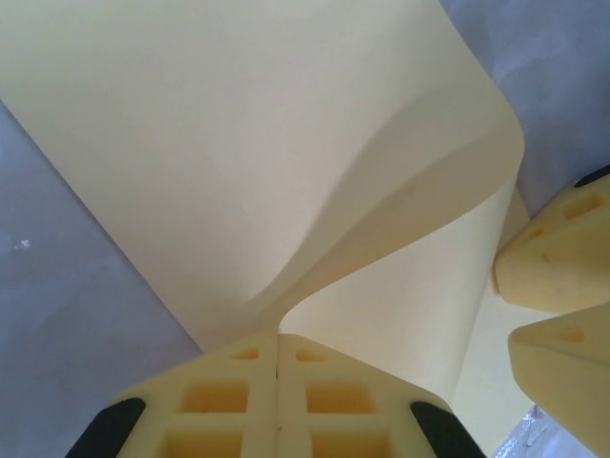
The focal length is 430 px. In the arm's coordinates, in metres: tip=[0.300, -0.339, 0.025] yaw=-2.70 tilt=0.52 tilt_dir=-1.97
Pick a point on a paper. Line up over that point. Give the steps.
Paper: at (266, 107)
Spot straight below the gripper: (263, 337)
Gap right in the image ~ 0.001 m
Gap up in the image ~ 0.054 m
Image right, in the arm's axes = (cos(yaw), sin(yaw)) = (cos(-2.70), sin(-2.70)) = (-0.904, -0.427)
Image up, in the arm's axes = (-sin(yaw), cos(yaw)) = (0.427, -0.904)
Move = gap right * image right + gap up * image up = 0.001 * (-0.904, -0.427) + 0.054 * (0.427, -0.904) = (0.022, -0.049) m
New position = tip + move = (0.300, -0.339) + (0.022, -0.049) = (0.322, -0.388) m
Distance to move = sqrt(0.022**2 + (-0.049)**2) = 0.054 m
Lined up before moving (within 0.02 m)? 0.054 >= 0.02, so no
